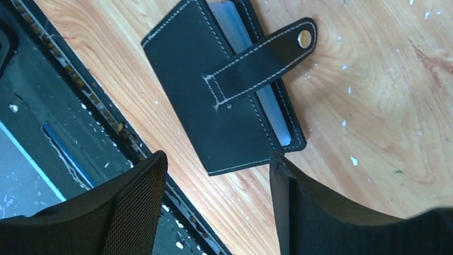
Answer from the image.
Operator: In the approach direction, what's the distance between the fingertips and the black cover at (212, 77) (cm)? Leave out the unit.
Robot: 4.4
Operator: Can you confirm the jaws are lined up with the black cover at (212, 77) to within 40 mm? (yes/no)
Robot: yes
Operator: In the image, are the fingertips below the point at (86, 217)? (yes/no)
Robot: no
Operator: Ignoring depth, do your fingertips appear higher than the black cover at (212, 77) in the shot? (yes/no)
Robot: no
